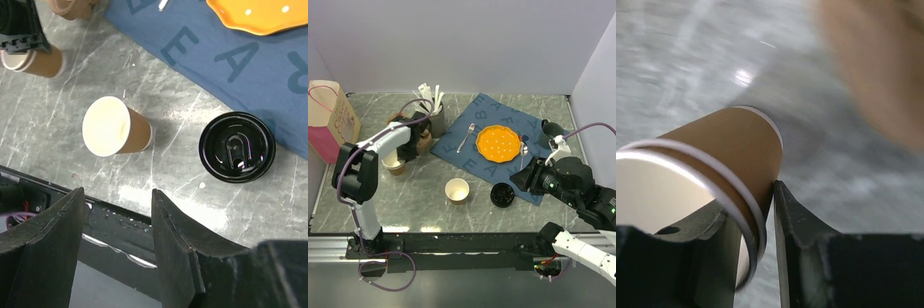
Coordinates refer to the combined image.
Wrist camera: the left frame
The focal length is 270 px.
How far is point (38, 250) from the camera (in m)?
0.076
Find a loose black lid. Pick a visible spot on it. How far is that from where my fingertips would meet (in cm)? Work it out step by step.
Where the fingertips would meet: pixel (116, 196), depth ≈ 14.9 cm
Loose black lid: pixel (237, 146), depth ≈ 34.9 cm
Forward = object depth - fingertip depth = 34.9 - 14.9 = 20.0 cm
Right of the fingertips ≈ 14.9 cm
Down from the fingertips ≈ -3.9 cm
Total distance = √(forward² + right² + down²) = √(20.0² + 14.9² + (-3.9)²) = 25.2 cm
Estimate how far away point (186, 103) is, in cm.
42.3
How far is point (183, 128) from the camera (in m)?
0.425
